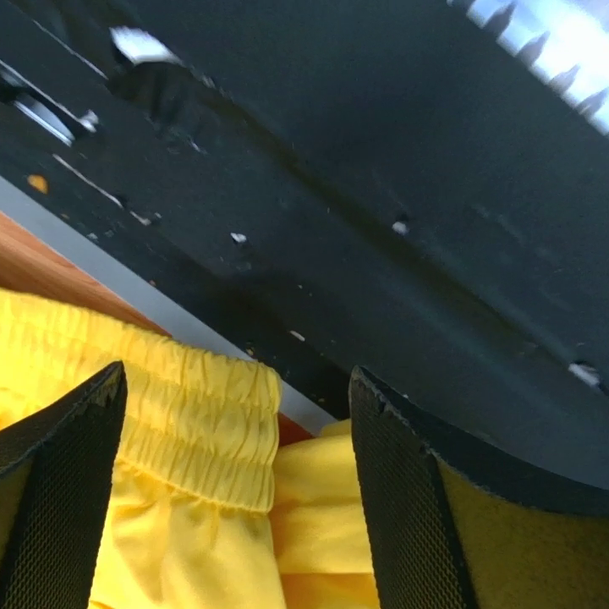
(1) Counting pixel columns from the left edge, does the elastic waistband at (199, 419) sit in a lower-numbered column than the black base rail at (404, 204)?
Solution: Yes
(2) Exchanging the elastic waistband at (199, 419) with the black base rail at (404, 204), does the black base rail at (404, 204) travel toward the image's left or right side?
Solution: Left
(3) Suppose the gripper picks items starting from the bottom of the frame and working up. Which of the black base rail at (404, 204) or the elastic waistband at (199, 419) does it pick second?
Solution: The black base rail
